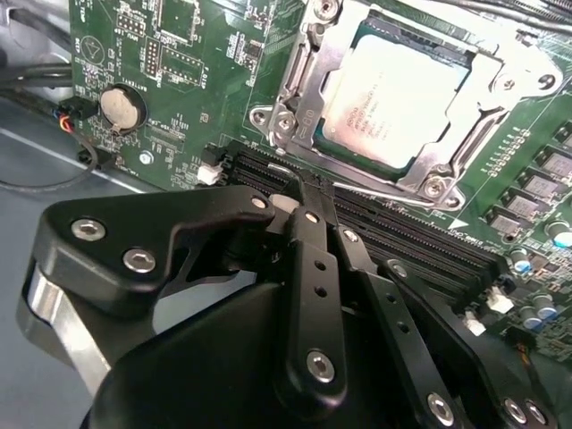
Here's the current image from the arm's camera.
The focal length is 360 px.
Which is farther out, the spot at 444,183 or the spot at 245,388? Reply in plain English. The spot at 444,183 is further.
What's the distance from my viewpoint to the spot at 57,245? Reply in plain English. Somewhere near 64 millimeters.
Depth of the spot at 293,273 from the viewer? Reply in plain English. The spot at 293,273 sits about 85 millimeters away.
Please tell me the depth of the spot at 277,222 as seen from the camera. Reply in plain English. 116 millimeters, roughly.
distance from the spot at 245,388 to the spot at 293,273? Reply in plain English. Best guess: 31 millimeters.
